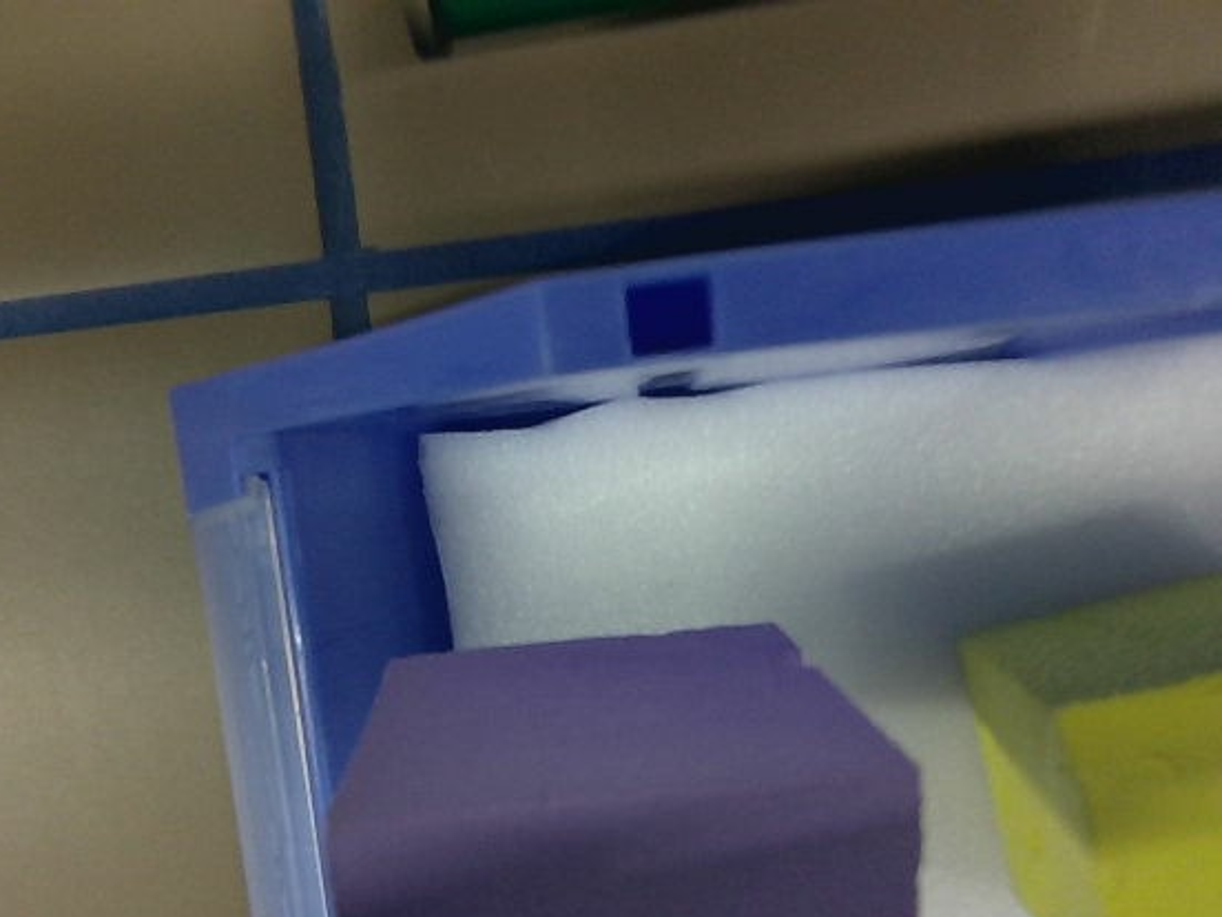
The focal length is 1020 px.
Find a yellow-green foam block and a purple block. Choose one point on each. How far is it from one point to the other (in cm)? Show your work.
Yellow-green foam block: pixel (1096, 698), depth ≈ 18.4 cm
Purple block: pixel (618, 851), depth ≈ 10.4 cm
Difference across the image ≈ 9.3 cm
Depth difference = 18.4 - 10.4 = 8.0 cm
Total distance = sqrt(difference across the image^2 + depth difference^2) = sqrt(9.3^2 + 8.0^2) = 12.3 cm
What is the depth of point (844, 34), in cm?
23.4
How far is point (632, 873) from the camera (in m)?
0.105
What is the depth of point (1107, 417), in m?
0.221
